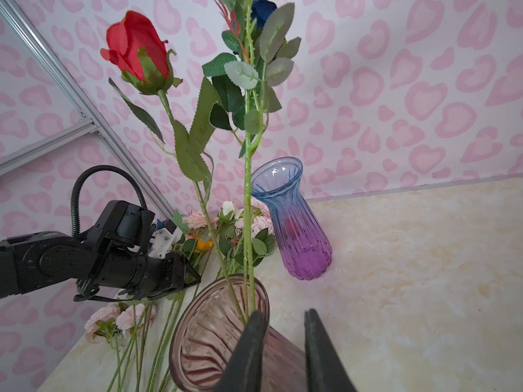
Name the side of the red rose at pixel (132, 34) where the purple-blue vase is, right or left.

right

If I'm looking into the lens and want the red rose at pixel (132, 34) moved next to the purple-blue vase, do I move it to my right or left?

left

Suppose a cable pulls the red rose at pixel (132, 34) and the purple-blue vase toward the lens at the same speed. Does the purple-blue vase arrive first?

no

